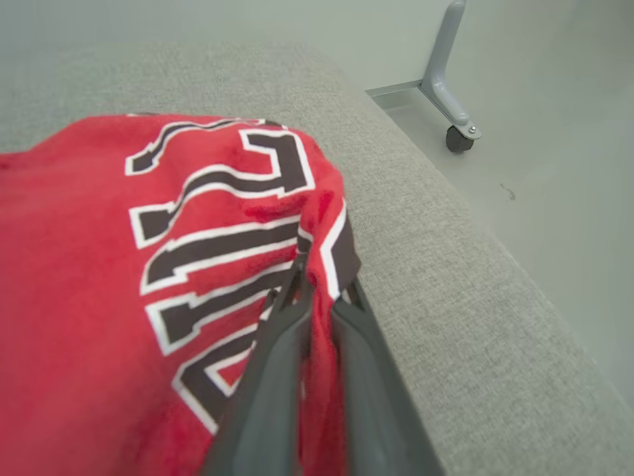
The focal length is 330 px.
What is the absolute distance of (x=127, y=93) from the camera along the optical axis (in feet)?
0.69

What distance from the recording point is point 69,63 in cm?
23.1

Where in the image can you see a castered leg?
(434, 81)

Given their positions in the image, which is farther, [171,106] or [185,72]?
[185,72]

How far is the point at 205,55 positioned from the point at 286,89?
0.251 feet

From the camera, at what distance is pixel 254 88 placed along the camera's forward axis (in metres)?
0.23

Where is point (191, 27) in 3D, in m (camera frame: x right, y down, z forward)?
(-0.193, -0.326, 0.492)

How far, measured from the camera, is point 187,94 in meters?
0.22

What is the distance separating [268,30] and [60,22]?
0.30m

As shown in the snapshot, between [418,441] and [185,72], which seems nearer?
[418,441]

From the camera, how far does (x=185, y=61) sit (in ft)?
0.81

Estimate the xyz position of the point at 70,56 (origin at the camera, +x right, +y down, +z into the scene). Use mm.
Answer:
(-189, -139, 238)

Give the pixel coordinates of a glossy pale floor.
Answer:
[612,232]

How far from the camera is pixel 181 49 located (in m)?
0.26

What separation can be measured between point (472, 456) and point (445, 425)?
0.01 m

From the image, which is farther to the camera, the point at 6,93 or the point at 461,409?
the point at 6,93

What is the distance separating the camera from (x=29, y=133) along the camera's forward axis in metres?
0.18

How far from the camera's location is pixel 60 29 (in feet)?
1.36

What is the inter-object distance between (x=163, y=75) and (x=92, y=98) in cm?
5.1
